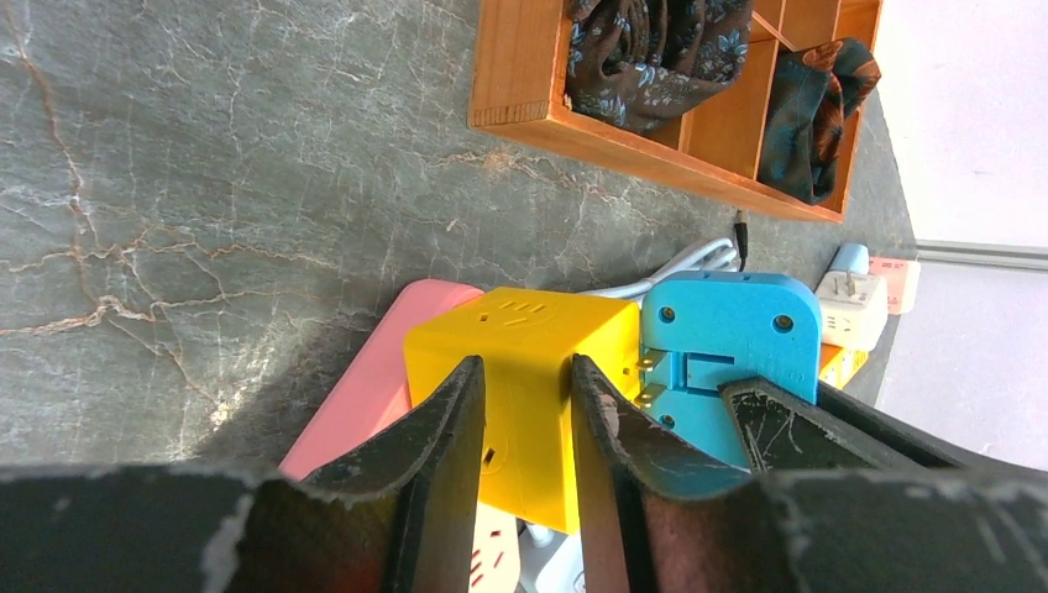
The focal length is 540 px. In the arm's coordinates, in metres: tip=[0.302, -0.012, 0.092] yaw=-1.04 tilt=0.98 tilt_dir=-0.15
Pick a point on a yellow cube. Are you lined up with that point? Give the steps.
Yellow cube: at (525, 328)
Where the gripper would land if lowered vertically: (525, 364)
Offset right in the picture ≈ 0.013 m
Offset up in the picture ≈ 0.006 m
Picture right, in the arm's axes = (cos(yaw), sin(yaw)) = (cos(-1.04), sin(-1.04)) = (0.506, -0.862)
Picture up, in the arm's axes = (-sin(yaw), cos(yaw)) = (0.862, 0.506)
Move = offset right · picture right + offset up · picture up = 0.013 · (0.506, -0.862) + 0.006 · (0.862, 0.506) = (0.012, -0.008) m
New position = tip + move = (0.302, -0.012) + (0.012, -0.008) = (0.314, -0.020) m
Distance to move = √(0.012² + (-0.008)²) = 0.014 m
Lined up (within 0.02 m)? 0.014 < 0.02, so yes
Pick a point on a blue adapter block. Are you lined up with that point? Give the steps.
Blue adapter block: at (729, 321)
Where the gripper would land if lowered vertically: (525, 364)
Offset right in the picture ≈ 0.062 m
Offset up in the picture ≈ 0.007 m
Picture right, in the arm's axes = (cos(yaw), sin(yaw)) = (cos(-1.04), sin(-1.04)) = (0.506, -0.862)
Picture up, in the arm's axes = (-sin(yaw), cos(yaw)) = (0.862, 0.506)
Move = offset right · picture right + offset up · picture up = 0.062 · (0.506, -0.862) + 0.007 · (0.862, 0.506) = (0.037, -0.050) m
New position = tip + move = (0.302, -0.012) + (0.037, -0.050) = (0.339, -0.062) m
Distance to move = √(0.037² + (-0.050)²) = 0.062 m
Lined up (within 0.02 m)? 0.062 ≥ 0.02, so no
